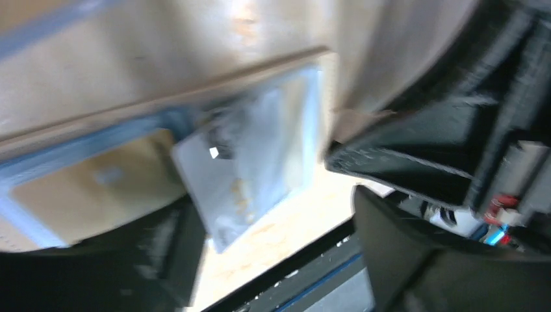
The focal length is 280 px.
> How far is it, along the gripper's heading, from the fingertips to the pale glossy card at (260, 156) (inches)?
0.6 in in the pointing direction.
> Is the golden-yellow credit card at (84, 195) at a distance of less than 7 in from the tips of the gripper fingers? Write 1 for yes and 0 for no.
1
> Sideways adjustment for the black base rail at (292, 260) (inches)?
Roughly 0.5 in to the right for the black base rail at (292, 260).
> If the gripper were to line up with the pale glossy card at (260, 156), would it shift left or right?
Confirmed: left.
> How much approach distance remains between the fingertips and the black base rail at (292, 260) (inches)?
Roughly 0.7 in ahead of the tips.
